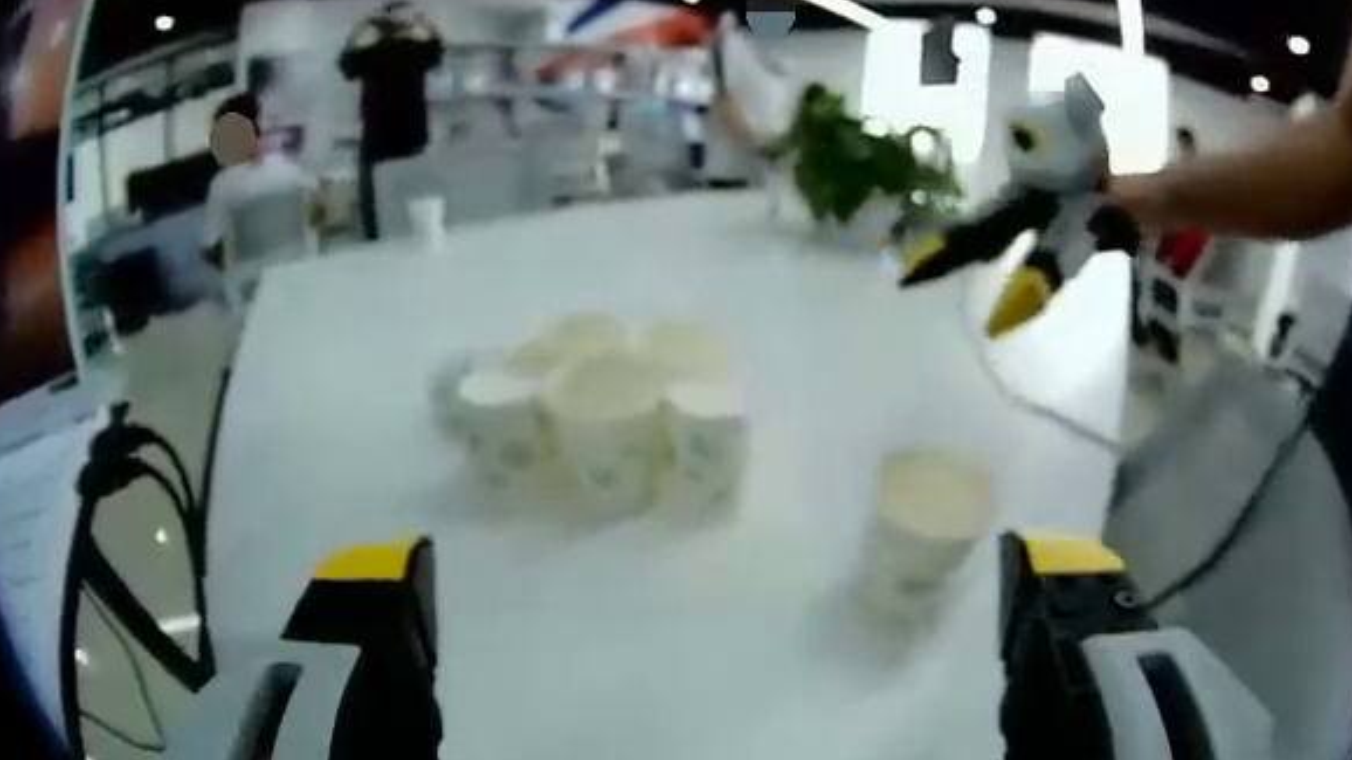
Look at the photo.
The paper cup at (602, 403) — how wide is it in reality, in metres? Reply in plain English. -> The real-world width of the paper cup at (602, 403) is close to 0.064 metres.
